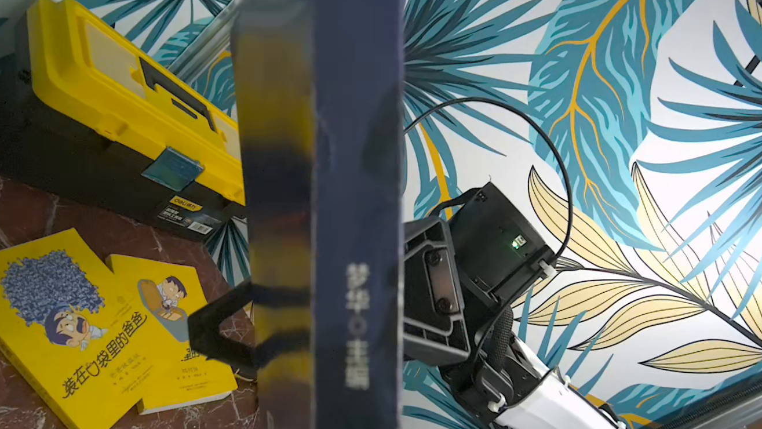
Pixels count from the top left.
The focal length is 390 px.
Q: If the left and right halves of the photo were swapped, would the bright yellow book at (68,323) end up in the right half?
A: yes
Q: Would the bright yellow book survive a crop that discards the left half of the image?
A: no
